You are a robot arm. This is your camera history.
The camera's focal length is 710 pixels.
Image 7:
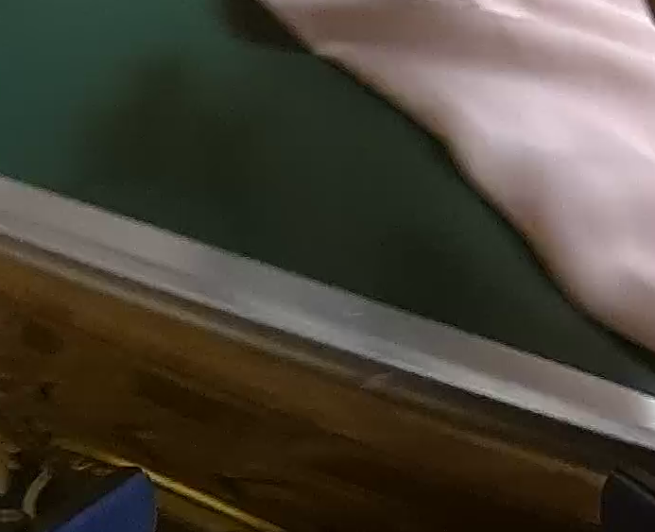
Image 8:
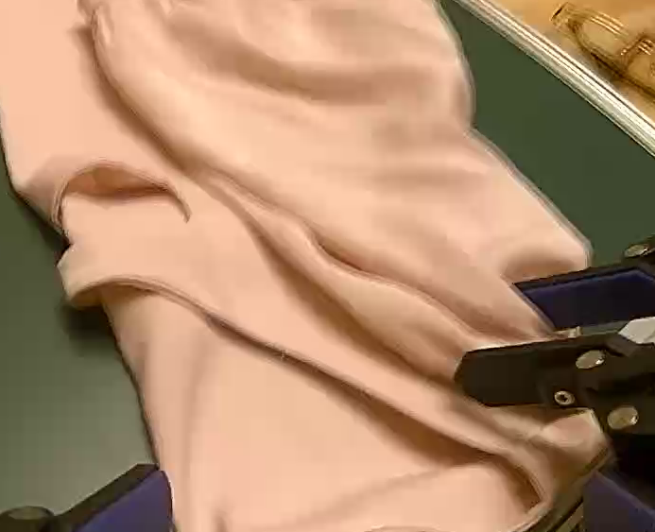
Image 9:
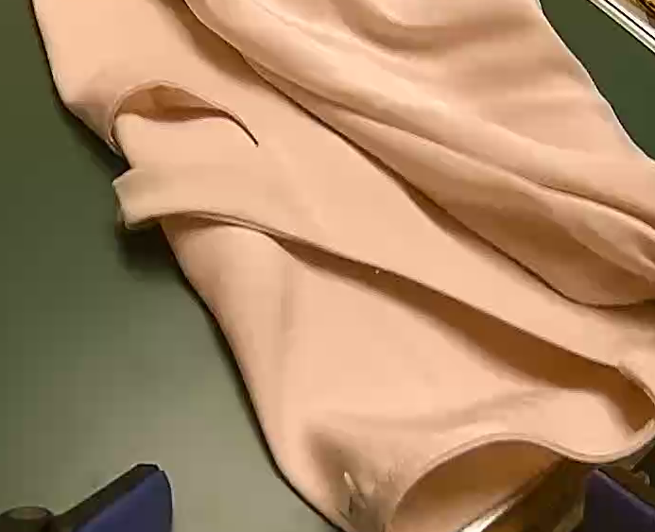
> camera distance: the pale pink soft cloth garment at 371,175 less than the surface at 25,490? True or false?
false
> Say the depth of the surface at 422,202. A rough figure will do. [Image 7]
8 inches
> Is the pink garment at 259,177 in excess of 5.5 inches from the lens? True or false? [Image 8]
true
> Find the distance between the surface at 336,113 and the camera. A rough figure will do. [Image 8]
11 inches
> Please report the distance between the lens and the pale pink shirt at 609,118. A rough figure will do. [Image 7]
8 inches
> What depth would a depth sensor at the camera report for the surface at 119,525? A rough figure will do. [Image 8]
4 inches
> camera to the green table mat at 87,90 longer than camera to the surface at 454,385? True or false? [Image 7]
true
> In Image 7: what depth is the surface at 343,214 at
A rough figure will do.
8 inches
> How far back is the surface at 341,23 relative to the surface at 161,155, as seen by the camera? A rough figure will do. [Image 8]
2 inches
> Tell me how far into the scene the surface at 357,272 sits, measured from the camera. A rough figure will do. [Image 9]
8 inches
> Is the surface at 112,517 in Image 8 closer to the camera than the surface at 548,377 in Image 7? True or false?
true
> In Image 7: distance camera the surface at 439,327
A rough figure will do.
7 inches
